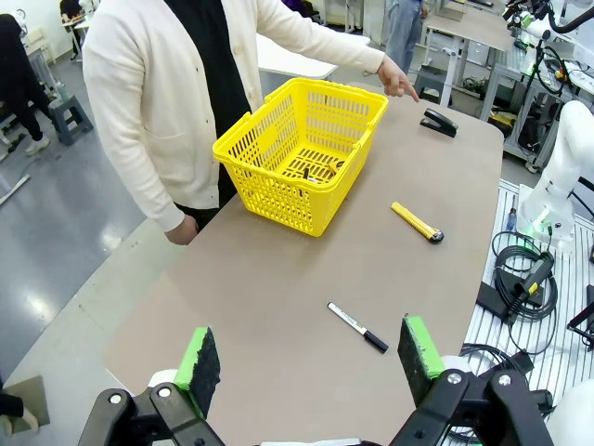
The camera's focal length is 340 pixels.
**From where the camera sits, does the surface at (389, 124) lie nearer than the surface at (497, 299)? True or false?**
false

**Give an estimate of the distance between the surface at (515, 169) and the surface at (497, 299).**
approx. 198 centimeters

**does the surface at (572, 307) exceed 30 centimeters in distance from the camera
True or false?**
true

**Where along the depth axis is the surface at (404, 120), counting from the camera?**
approx. 99 centimeters

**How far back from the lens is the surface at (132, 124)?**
approx. 58 centimeters

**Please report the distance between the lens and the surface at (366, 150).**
approx. 75 centimeters

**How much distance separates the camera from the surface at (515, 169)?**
approx. 218 centimeters

